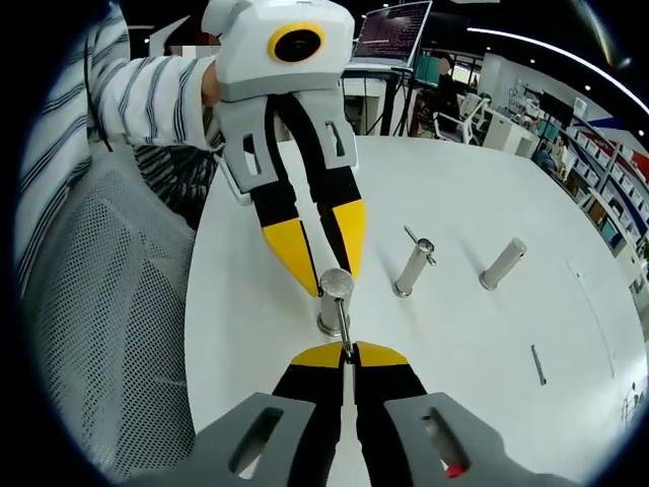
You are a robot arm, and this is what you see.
Q1. What is the distance between point <503, 375> and point <195, 366>, measured point to point? I need it in cm. Tell me briefly.
A1. Estimated: 27.3 cm.

Q2. Say the depth of point <503, 375>. I need it in cm. Tell me briefly.
A2. The camera is 12.8 cm from point <503, 375>.

Q3. Which is at a greater distance from the camera, point <445, 316> or point <456, 233>? Tell me briefly.
A3. Point <456, 233> is further away.

Q4. How far from the camera would you say point <334, 107> is? I need it in cm. Tell me briefly.
A4. It's roughly 12.0 cm from the lens.

